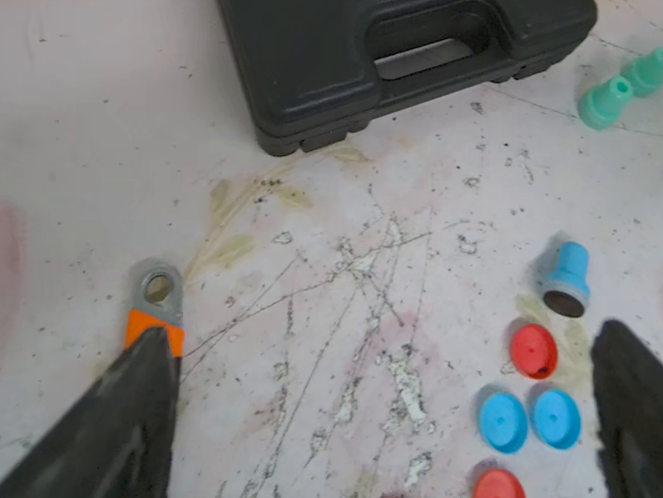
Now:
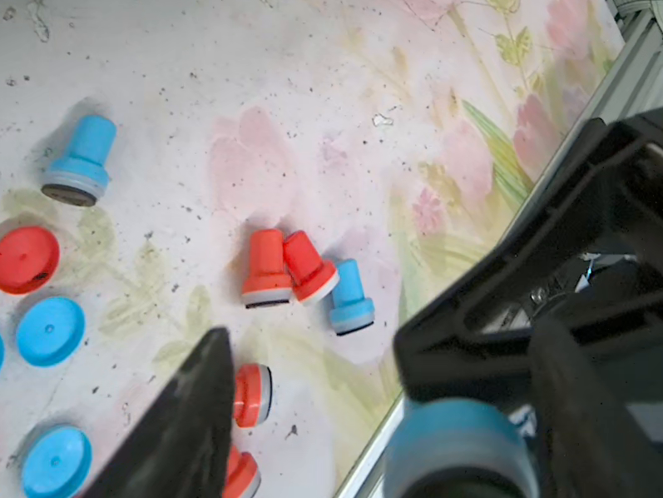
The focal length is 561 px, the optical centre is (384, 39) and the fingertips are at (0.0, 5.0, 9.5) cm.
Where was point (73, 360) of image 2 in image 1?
[573, 453]
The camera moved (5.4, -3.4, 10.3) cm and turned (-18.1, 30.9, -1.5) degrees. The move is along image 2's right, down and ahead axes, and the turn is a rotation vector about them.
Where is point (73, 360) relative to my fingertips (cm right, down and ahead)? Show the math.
Same point in image 1: (573, 453)
Lens distortion: small
With the camera's turn undone = (573, 453) rotated by (18.1, -30.9, 1.5) degrees = (248, 217)
Parallax in x = 248 - 73 = 175 px
Pixels from centre = 248 - 384 = -136 px
Depth = (focal length · move right - pixels from centre · move ahead) / parallax = (561 · 5.4 - (-136) · 10.3) / 175 = (3029.4 - (-1400.8)) / 175 = 4430.2 / 175 = 25.3 cm
Right of the camera ≈ -14.0 cm
Down from the camera ≈ 13.5 cm
Offset = (right, down, depth) - fingertips = (-14.0, 13.5, 25.3) - (0.0, 5.0, 9.5) = (-14.0, 8.5, 15.8) cm
Between the fingers? no
